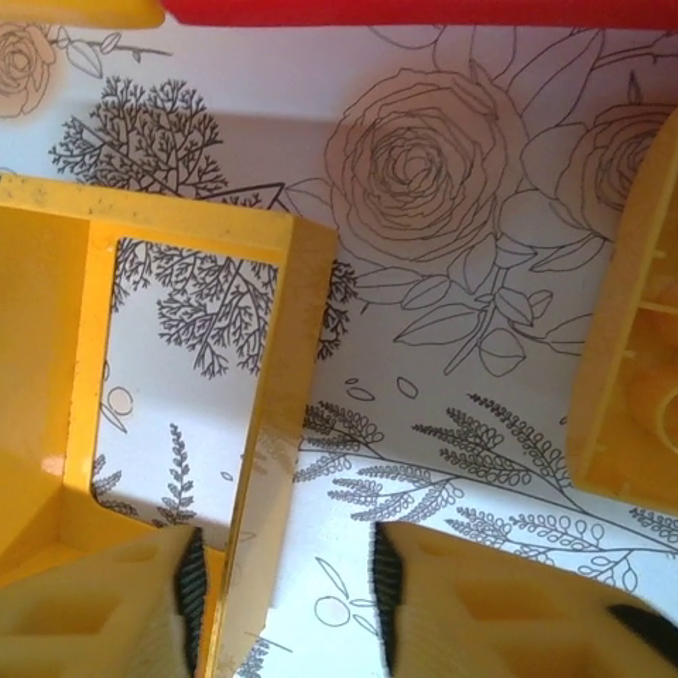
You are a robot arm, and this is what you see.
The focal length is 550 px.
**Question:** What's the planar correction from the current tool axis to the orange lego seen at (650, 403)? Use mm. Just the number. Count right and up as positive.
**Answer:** 59, 25

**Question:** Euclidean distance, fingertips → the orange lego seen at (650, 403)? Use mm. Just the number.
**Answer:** 64

